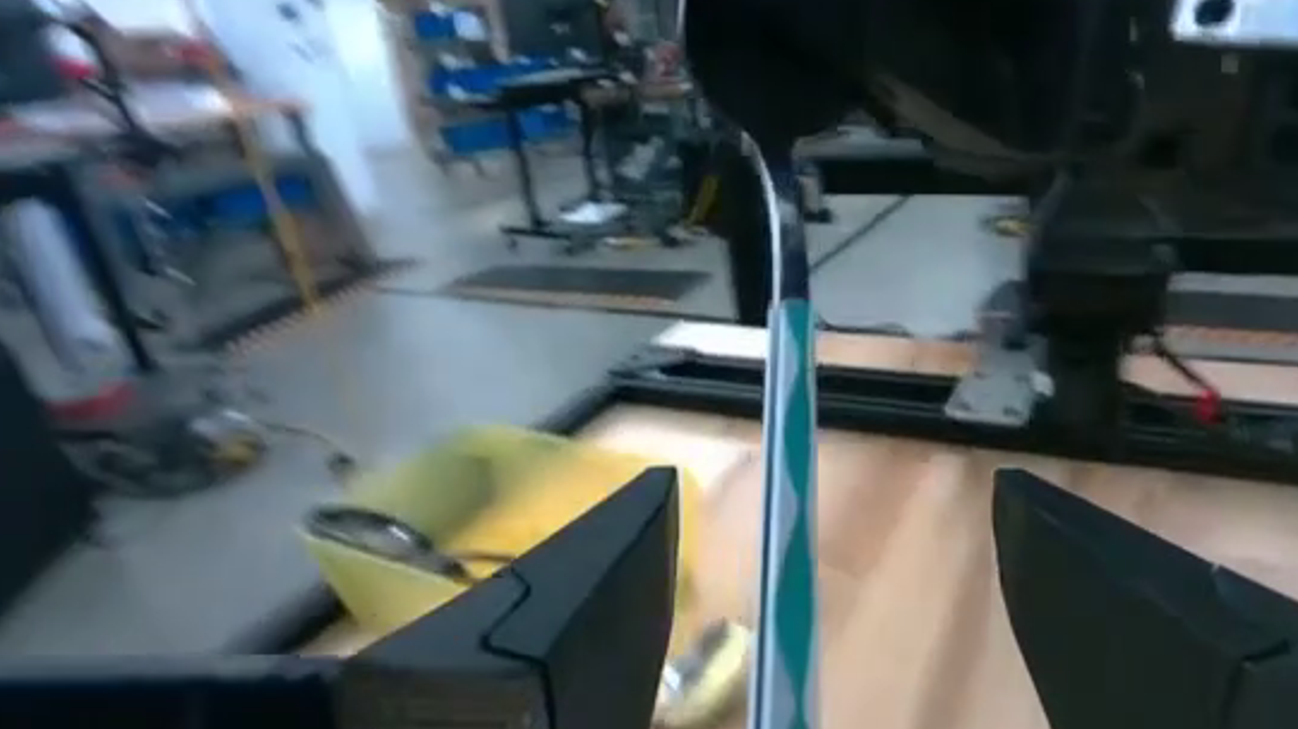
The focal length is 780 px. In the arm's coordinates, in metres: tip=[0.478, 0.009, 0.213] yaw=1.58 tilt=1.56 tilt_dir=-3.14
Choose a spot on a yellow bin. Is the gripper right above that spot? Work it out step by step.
Yellow bin: pixel (507, 480)
Where the gripper would land: below the image
Gap right in the image: about -0.186 m
Gap up in the image: about 0.345 m
Image right, in the arm's axes = (cos(yaw), sin(yaw)) = (cos(1.58), sin(1.58)) = (-0.009, 1.000)
Image up, in the arm's axes = (-sin(yaw), cos(yaw)) = (-1.000, -0.009)
Move = gap right * image right + gap up * image up = -0.186 * (-0.009, 1.000) + 0.345 * (-1.000, -0.009) = (-0.343, -0.189) m
Goal = tip + move = (0.478, 0.009) + (-0.343, -0.189) = (0.135, -0.180) m
Distance to move = sqrt((-0.343)^2 + (-0.189)^2) = 0.392 m
Lined up (within 0.02 m)? 0.392 >= 0.02, so no
